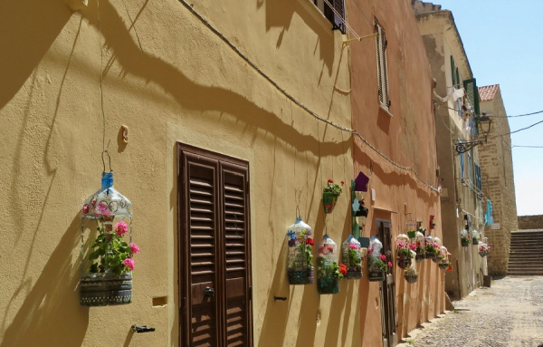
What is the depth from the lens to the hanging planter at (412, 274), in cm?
1155.5
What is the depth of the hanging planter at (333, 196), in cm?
748.8
